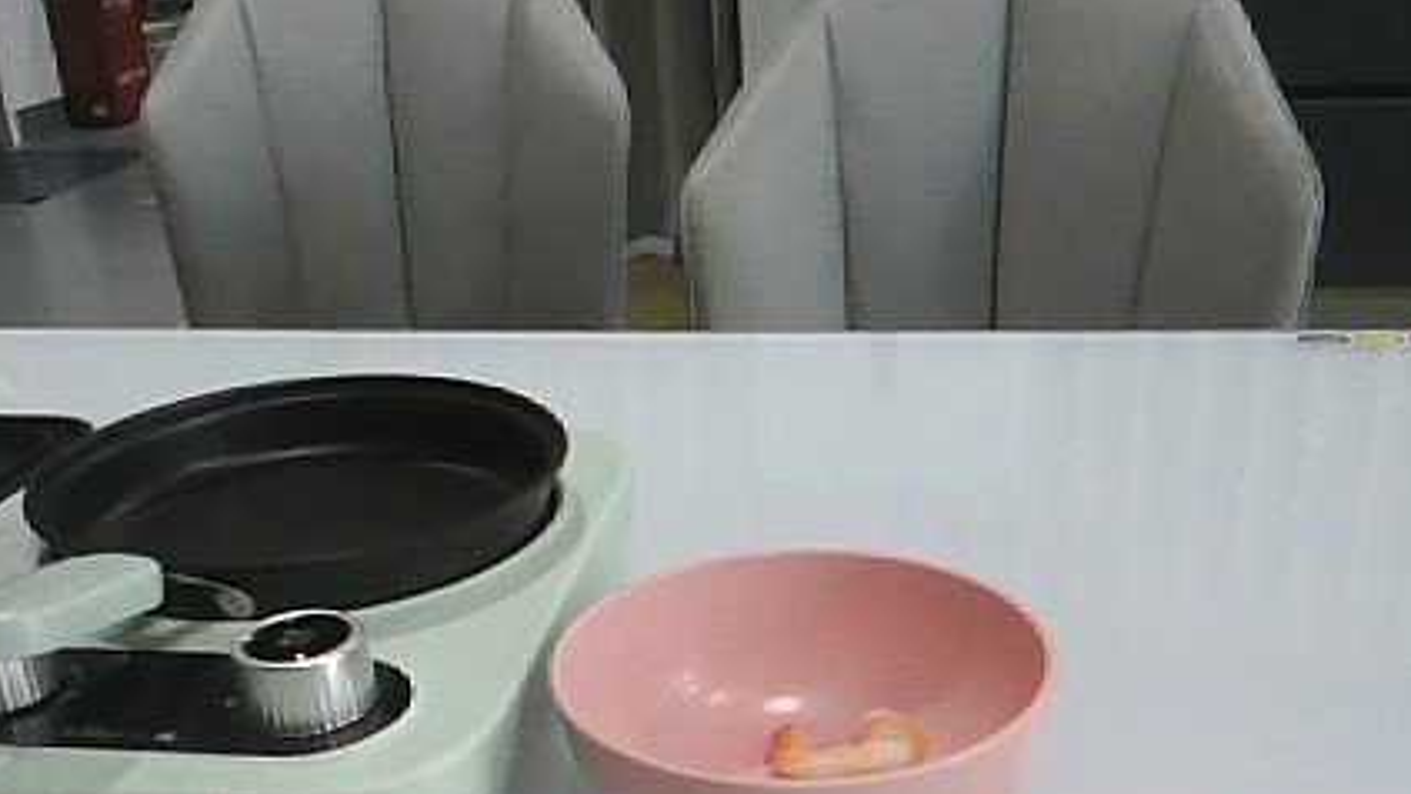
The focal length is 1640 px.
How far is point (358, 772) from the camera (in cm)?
38.4
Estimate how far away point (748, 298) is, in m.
1.275
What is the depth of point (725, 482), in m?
0.709
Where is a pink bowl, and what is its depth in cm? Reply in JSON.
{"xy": [678, 675], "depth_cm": 47.1}
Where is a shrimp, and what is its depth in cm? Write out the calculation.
Position in the image: (892, 742)
Endpoints: (767, 758), (929, 734)
Apparent size = √((929 - 767)² + (758 - 734)²) = 164 px
Actual size ≈ 4.6 cm
Depth = focal length × actual size / apparent size = 1640 × 4.6 / 164 = 46.0 cm
